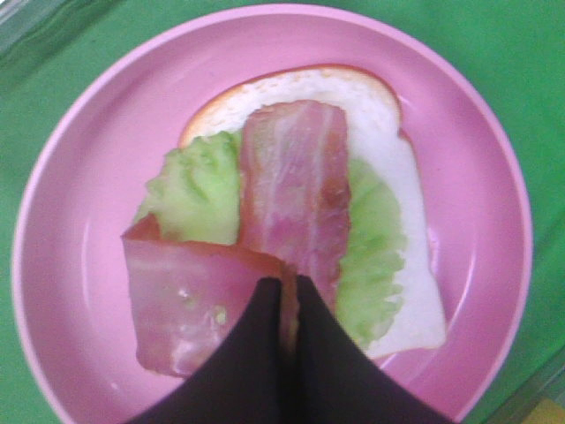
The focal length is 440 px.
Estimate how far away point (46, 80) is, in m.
0.186
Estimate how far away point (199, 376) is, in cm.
7.3
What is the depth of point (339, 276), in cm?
18.2
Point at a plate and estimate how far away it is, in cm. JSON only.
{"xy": [107, 146], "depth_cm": 18.1}
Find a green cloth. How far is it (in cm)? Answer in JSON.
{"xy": [505, 44], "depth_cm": 19.3}
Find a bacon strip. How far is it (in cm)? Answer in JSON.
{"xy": [293, 156], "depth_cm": 17.0}
